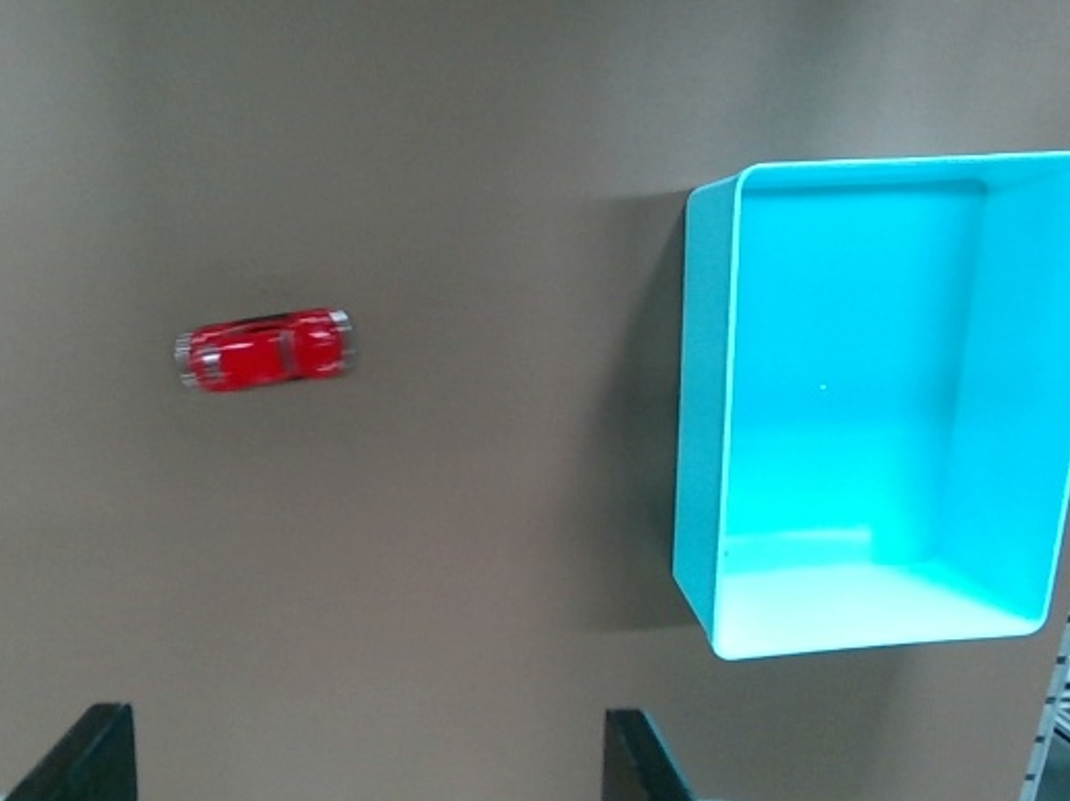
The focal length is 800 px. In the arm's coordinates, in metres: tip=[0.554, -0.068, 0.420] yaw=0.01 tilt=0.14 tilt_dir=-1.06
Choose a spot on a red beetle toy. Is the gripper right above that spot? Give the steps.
Red beetle toy: pixel (261, 350)
Spot straight below the gripper: (368, 383)
Gap right in the picture ≈ -0.070 m
Gap up in the picture ≈ 0.029 m
Picture right, in the arm's axes = (cos(yaw), sin(yaw)) = (cos(0.01), sin(0.01)) = (1.000, 0.010)
Picture up, in the arm's axes = (-sin(yaw), cos(yaw)) = (-0.010, 1.000)
Move = gap right × picture right + gap up × picture up = -0.070 × (1.000, 0.010) + 0.029 × (-0.010, 1.000) = (-0.070, 0.028) m
Goal = tip + move = (0.554, -0.068) + (-0.070, 0.028) = (0.484, -0.040) m
Length of the move = √((-0.070)² + 0.028²) = 0.075 m
Lined up (within 0.02 m)? 0.075 ≥ 0.02, so no
